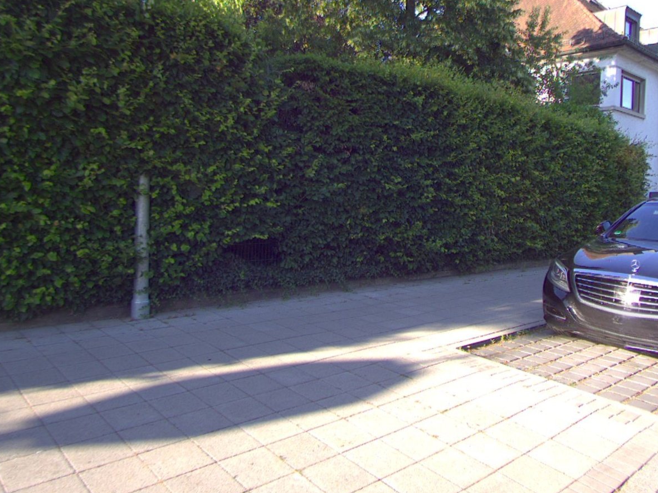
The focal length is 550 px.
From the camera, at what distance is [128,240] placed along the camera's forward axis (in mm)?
5446

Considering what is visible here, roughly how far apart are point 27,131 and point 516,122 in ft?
24.6

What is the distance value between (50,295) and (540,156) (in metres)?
8.51

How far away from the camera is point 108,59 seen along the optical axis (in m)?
4.98

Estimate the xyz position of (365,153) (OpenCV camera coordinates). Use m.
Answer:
(0.48, -1.18, 7.19)

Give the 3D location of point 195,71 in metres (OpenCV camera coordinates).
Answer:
(-1.35, -1.71, 5.50)

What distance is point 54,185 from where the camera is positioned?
486cm

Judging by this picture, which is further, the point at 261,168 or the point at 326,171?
the point at 326,171

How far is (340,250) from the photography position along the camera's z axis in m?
7.42

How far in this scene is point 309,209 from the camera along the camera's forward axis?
22.8 ft

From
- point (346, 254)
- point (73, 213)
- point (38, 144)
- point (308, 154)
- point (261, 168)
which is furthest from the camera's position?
point (346, 254)

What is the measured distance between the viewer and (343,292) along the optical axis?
7.11m

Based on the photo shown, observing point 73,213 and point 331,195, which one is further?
point 331,195

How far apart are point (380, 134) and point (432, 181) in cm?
121

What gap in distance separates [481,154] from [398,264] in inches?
87.5

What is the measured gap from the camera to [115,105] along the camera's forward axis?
5087 mm

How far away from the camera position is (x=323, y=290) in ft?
23.5

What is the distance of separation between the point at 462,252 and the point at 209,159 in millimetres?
4911

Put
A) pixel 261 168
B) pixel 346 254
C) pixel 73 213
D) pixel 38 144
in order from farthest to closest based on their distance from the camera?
pixel 346 254 → pixel 261 168 → pixel 73 213 → pixel 38 144

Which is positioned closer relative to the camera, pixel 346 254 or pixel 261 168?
pixel 261 168

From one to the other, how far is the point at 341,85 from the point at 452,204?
2674 millimetres

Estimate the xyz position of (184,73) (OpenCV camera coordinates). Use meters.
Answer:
(-1.44, -1.65, 5.37)

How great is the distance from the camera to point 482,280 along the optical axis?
334 inches
